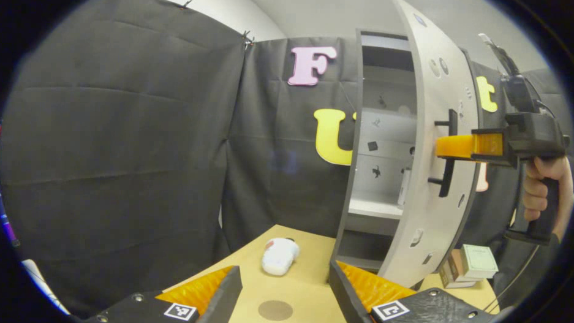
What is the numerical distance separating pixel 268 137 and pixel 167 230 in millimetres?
848

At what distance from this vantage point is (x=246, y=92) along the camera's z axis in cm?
118.1

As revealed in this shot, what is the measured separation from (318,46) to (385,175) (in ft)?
3.250

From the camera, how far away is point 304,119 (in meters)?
1.085

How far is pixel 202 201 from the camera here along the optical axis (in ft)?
3.502

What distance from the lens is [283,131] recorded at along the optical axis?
1123mm

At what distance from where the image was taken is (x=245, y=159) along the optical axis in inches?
46.22

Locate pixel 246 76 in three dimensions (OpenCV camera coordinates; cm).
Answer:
(-27.1, -65.3, 119.4)

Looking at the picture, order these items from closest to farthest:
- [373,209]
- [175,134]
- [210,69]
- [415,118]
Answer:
[373,209]
[415,118]
[175,134]
[210,69]

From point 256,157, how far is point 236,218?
0.510 meters

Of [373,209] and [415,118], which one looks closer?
[373,209]

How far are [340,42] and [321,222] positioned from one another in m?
1.285

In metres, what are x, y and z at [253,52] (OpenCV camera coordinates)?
(-0.237, -0.907, 1.209)

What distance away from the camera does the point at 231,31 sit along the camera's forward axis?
112.9cm

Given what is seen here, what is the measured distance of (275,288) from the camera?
0.559m

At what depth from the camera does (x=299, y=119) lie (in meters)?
1.094

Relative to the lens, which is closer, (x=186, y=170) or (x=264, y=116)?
(x=186, y=170)

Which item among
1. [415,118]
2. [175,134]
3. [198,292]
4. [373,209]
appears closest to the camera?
[198,292]

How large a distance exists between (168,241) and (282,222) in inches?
27.79

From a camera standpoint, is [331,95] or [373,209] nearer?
[373,209]

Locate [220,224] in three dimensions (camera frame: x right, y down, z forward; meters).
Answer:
(-0.463, 0.488, 1.234)

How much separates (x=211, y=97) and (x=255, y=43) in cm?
63.0

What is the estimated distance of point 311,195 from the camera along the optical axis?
1072mm
